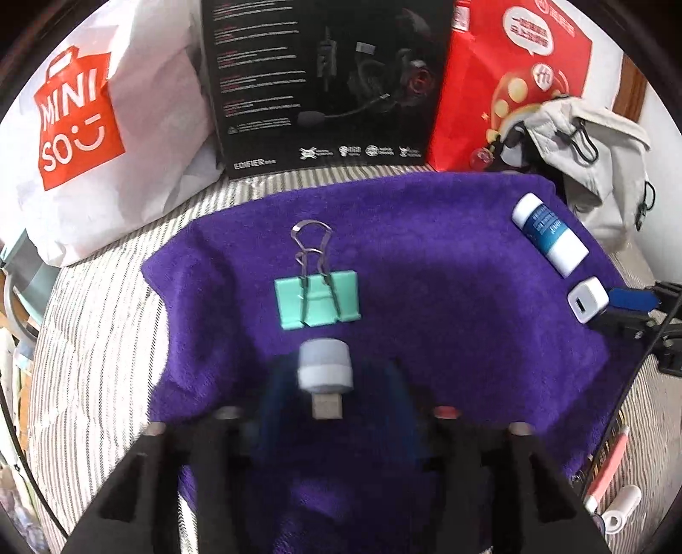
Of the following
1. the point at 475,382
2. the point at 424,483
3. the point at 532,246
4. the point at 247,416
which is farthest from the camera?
the point at 532,246

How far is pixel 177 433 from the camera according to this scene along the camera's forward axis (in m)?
0.06

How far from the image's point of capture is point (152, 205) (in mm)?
171

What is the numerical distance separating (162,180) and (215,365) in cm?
16.7

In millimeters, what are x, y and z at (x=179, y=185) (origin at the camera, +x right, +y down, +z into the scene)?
(-136, -96, 183)

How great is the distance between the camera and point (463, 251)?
0.569 feet

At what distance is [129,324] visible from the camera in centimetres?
14.1

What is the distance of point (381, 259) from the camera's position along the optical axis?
16.5 centimetres

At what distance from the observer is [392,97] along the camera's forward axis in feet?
0.59

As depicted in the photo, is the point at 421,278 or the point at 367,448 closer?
the point at 367,448

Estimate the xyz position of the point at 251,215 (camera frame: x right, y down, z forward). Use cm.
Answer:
(-5.1, -4.8, 14.6)

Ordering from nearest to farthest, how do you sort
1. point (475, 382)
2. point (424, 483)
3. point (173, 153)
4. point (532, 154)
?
point (424, 483) < point (475, 382) < point (173, 153) < point (532, 154)

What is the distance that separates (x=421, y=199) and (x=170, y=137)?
7.91 inches

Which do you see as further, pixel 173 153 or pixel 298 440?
pixel 173 153

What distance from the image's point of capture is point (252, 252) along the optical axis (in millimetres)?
148

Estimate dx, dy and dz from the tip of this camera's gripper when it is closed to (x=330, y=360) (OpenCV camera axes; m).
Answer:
(-0.002, -0.008, -0.024)

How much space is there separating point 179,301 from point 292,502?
0.352ft

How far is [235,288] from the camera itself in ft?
0.46

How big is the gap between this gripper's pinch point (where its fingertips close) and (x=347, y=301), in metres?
0.03

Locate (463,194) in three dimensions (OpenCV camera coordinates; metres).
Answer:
(0.104, -0.083, 0.184)

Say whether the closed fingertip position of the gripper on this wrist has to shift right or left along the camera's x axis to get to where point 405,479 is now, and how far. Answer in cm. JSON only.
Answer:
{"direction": "right", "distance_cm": 3.1}

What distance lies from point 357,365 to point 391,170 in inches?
8.05

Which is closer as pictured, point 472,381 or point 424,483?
point 424,483

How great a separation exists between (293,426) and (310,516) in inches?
1.78

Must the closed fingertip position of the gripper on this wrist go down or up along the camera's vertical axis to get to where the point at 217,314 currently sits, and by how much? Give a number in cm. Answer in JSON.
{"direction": "up", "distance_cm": 2.6}

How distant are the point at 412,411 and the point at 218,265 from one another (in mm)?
121

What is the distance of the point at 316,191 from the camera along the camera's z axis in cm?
15.5
